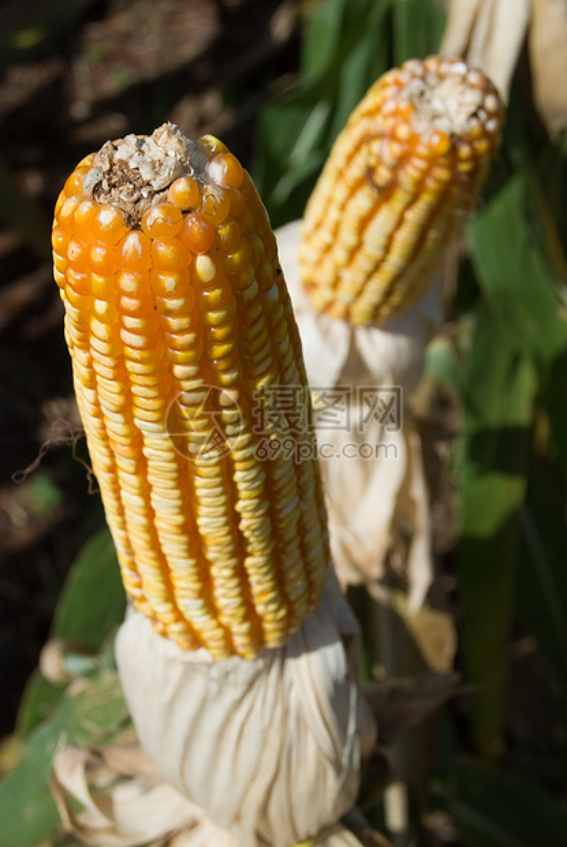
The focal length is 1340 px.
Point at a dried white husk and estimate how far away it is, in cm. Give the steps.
Position in the image: (375, 443)
Edges: (298, 221), (413, 607)
Span in the image = √((413 − 298)² + (607 − 221)²) = 403 px
Actual span ≈ 15.3 cm
Distance from the camera = focal length × actual span ÷ span in the image = 1340 × 15.3 ÷ 403 = 50.9 cm
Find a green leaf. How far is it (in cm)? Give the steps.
Position in the image: (492, 517)
Edges: (484, 754), (496, 320)
Span in the image = √((496 − 484)² + (754 − 320)²) = 434 px
Actual span ≈ 20.8 cm
Distance from the camera = focal length × actual span ÷ span in the image = 1340 × 20.8 ÷ 434 = 64.2 cm
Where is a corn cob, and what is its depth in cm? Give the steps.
Position in the image: (187, 391)
Edges: (138, 137), (241, 653)
Span in the image = √((241 − 138)² + (653 − 137)²) = 526 px
Actual span ≈ 12.9 cm
Distance from the camera = focal length × actual span ÷ span in the image = 1340 × 12.9 ÷ 526 = 32.9 cm
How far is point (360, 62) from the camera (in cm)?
65.4
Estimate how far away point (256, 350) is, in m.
0.326
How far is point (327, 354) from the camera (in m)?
0.483
